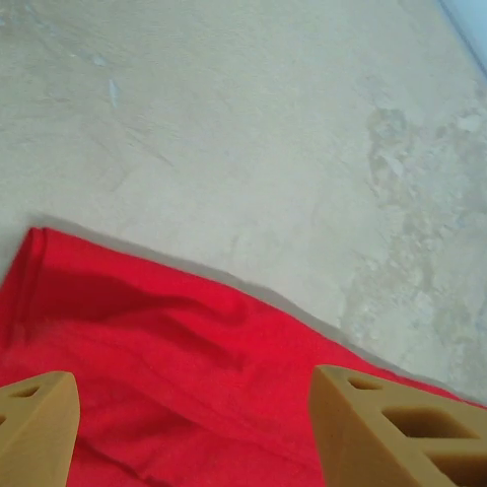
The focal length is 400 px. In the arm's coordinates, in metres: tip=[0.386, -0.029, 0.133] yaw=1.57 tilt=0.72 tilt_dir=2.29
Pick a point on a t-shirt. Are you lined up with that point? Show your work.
T-shirt: pixel (170, 355)
Going straight down, the gripper lands at: (59, 311)
Offset right in the picture: about 0.063 m
Offset up in the picture: about -0.031 m
Picture right, in the arm's axes = (cos(yaw), sin(yaw)) = (cos(1.57), sin(1.57)) = (0.001, 1.000)
Picture up, in the arm's axes = (-sin(yaw), cos(yaw)) = (-1.000, 0.001)
Move = offset right * picture right + offset up * picture up = 0.063 * (0.001, 1.000) + (-0.031) * (-1.000, 0.001) = (0.031, 0.063) m
Target = tip + move = (0.386, -0.029) + (0.031, 0.063) = (0.417, 0.034) m
Distance to move = sqrt(0.031^2 + 0.063^2) = 0.070 m
Lined up (within 0.02 m)? 0.070 >= 0.02, so no
